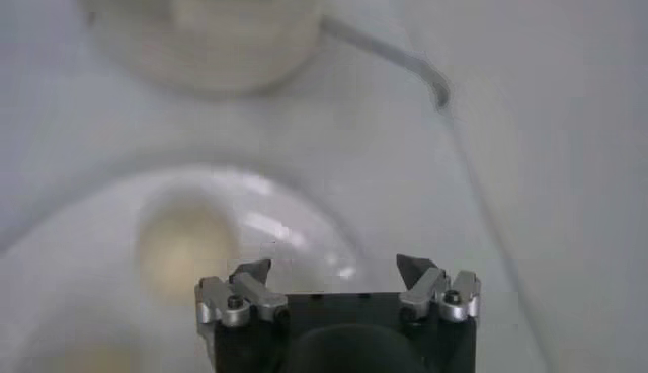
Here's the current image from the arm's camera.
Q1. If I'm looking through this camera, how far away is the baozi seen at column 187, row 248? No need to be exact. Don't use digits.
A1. Three hundred three millimetres.

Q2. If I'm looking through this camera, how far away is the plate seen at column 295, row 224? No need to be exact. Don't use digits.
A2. Three hundred thirty-four millimetres.

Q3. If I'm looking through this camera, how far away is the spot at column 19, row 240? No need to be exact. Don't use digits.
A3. Two hundred fifty-one millimetres.

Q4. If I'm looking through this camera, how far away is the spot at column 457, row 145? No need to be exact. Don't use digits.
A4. Four hundred sixty-six millimetres.

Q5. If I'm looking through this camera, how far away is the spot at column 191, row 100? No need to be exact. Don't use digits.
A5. Three hundred seventy-five millimetres.

